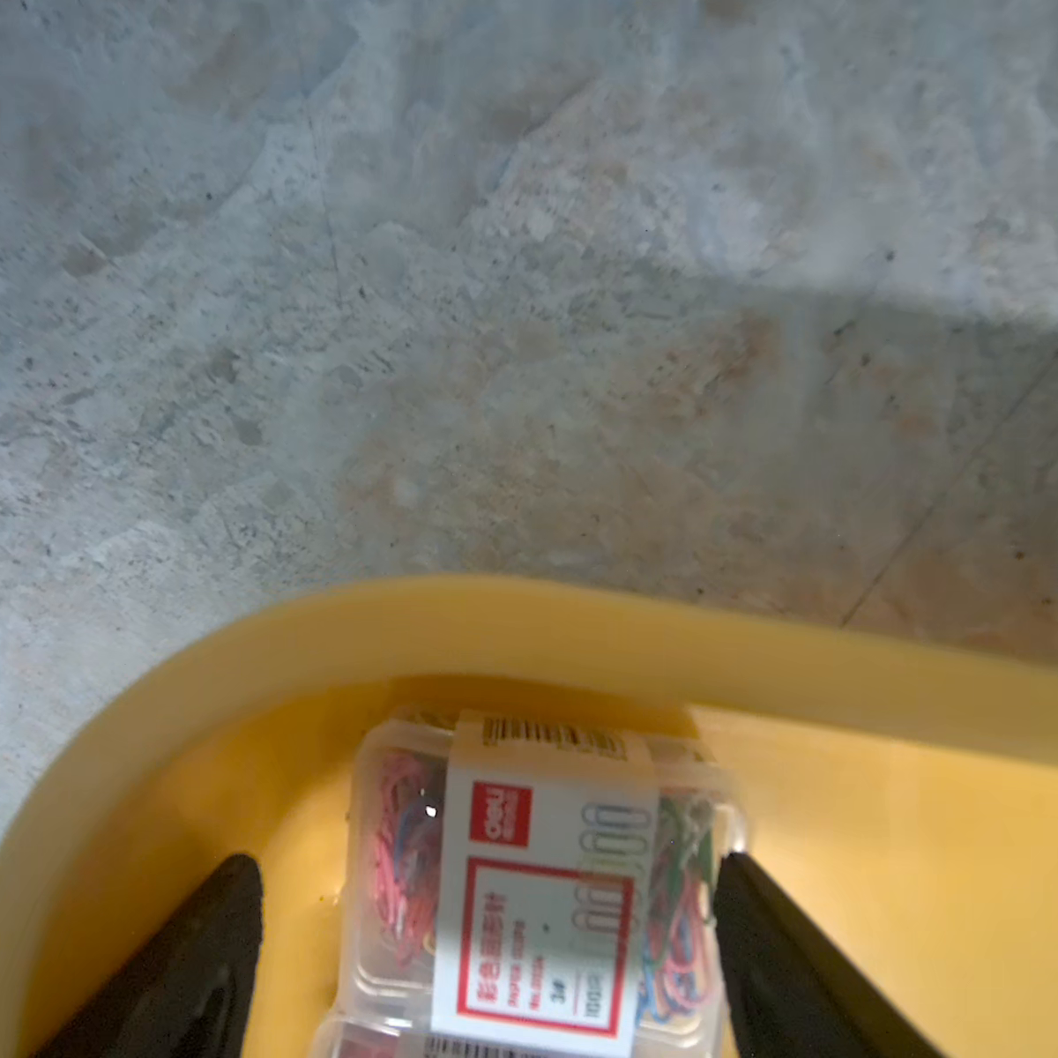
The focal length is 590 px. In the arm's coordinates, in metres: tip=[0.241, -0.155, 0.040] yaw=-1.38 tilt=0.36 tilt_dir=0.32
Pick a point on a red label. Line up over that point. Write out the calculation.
Red label: at (497, 802)
Where the gripper would land: (485, 855)
Error right in the picture ≈ 0.002 m
Error up in the picture ≈ 0.009 m
Picture right, in the arm's axes = (cos(yaw), sin(yaw)) = (cos(-1.38), sin(-1.38)) = (0.190, -0.982)
Picture up, in the arm's axes = (-sin(yaw), cos(yaw)) = (0.982, 0.190)
Move = error right × picture right + error up × picture up = 0.002 × (0.190, -0.982) + 0.009 × (0.982, 0.190) = (0.009, 0.000) m
New position = tip + move = (0.241, -0.155) + (0.009, 0.000) = (0.250, -0.155) m
Distance to move = √(0.009² + 0.000²) = 0.009 m
Lined up already (within 0.02 m)? 0.009 < 0.02, so yes
